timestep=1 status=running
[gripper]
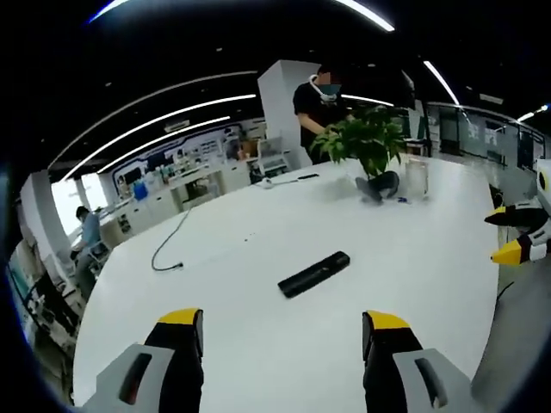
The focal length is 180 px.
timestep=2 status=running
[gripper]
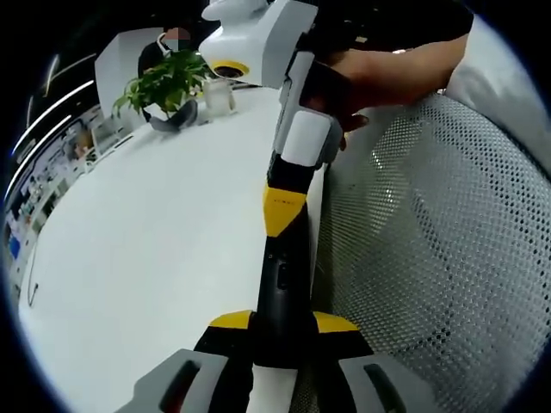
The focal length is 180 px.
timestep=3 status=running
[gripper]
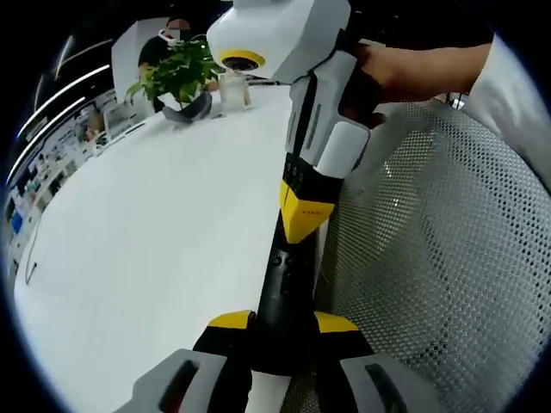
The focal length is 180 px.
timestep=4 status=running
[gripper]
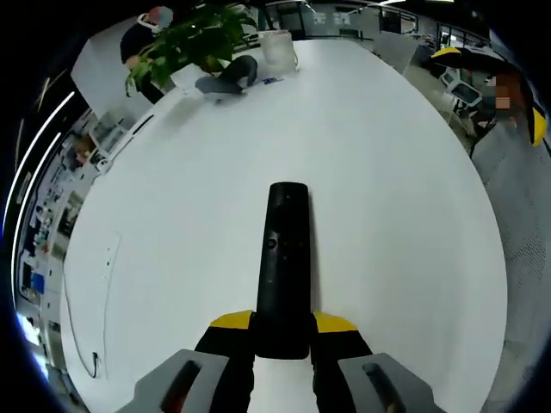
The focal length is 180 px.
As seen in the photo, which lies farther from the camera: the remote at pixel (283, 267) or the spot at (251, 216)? The spot at (251, 216).
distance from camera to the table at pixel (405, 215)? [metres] Approximately 0.153 m.
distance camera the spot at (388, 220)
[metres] Approximately 0.155 m.
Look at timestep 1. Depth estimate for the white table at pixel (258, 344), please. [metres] Approximately 0.228 m.
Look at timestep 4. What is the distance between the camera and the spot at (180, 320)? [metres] Approximately 0.147 m.
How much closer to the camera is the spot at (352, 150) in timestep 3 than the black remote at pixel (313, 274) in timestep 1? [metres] 0.250 m.
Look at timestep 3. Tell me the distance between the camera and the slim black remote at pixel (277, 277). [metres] Approximately 0.122 m.
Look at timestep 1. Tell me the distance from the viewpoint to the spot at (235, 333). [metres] Approximately 0.251 m.
